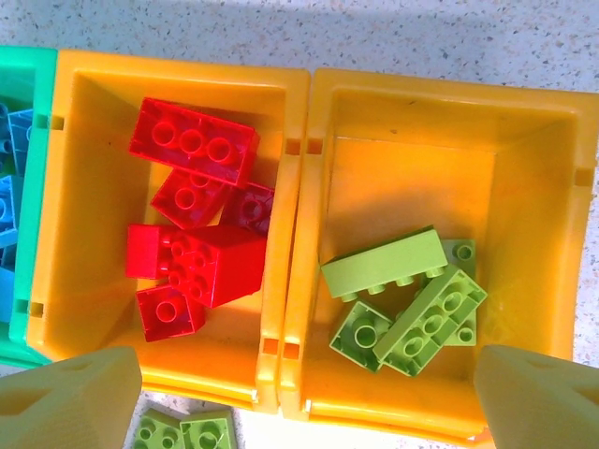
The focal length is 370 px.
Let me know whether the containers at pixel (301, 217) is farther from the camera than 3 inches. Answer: yep
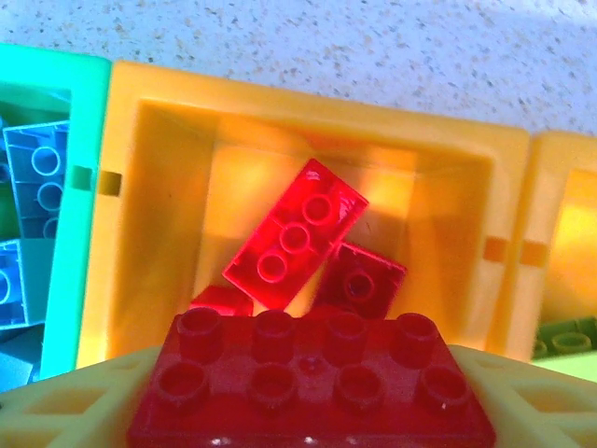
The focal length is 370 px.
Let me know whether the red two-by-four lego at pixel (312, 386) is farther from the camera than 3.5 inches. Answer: nope
